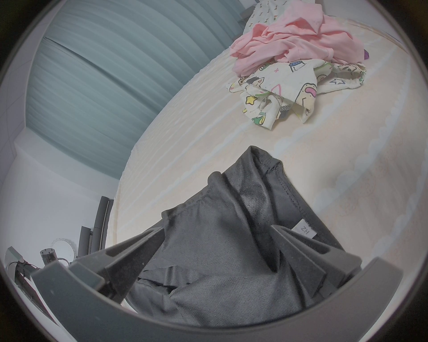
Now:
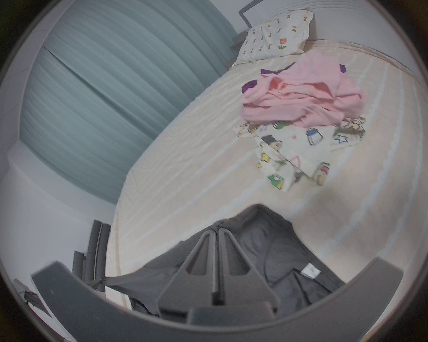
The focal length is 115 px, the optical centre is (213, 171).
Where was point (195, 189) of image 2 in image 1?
[183, 144]
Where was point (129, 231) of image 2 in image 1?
[127, 197]
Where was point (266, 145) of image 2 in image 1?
[250, 85]
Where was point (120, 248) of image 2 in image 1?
[119, 214]
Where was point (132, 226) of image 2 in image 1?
[130, 191]
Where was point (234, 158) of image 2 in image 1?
[222, 110]
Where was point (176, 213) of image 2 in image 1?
[164, 169]
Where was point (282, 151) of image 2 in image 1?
[263, 85]
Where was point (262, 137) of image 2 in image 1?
[247, 81]
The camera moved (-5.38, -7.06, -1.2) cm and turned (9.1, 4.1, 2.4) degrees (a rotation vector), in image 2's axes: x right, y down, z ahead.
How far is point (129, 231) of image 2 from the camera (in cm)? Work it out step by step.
Same point in image 1: (127, 197)
Lens distortion: too large to triangulate
Estimated depth ≈ 45.8 cm
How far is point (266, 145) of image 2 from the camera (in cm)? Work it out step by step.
Same point in image 1: (250, 85)
Lens distortion: too large to triangulate
Estimated depth ≈ 20.2 cm
